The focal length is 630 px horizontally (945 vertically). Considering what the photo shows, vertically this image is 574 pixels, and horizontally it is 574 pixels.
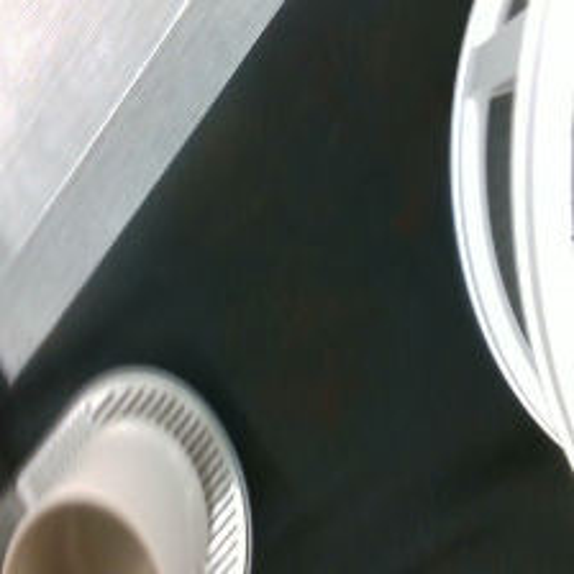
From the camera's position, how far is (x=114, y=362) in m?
0.437

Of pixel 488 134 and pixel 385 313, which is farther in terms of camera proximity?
pixel 385 313

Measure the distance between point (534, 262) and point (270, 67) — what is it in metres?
0.220

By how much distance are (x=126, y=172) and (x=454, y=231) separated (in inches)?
8.71

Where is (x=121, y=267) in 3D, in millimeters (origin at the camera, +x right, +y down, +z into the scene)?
(-120, -9, 433)

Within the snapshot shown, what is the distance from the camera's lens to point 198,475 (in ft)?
1.362

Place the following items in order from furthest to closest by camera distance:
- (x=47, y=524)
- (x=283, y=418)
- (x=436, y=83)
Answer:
1. (x=283, y=418)
2. (x=436, y=83)
3. (x=47, y=524)

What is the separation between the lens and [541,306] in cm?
24.8

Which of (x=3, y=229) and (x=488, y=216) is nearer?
(x=488, y=216)

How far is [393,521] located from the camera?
0.435 meters

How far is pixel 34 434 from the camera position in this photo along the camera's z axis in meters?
0.440

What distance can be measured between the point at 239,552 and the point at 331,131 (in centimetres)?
19.6

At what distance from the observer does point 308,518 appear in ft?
1.440

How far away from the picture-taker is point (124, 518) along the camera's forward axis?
329mm

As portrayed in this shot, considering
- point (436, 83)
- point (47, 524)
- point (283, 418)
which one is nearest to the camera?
point (47, 524)

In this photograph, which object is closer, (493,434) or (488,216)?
(488,216)

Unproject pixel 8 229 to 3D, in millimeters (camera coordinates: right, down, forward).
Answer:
(-197, -27, 437)

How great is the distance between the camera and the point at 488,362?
42.1cm

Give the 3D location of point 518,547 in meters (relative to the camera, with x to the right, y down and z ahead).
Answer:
(0.151, 0.117, 0.431)

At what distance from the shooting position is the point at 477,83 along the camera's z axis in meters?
0.363

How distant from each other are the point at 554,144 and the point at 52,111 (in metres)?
0.326

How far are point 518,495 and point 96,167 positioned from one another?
0.322 metres

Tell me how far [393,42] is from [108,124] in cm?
19.3
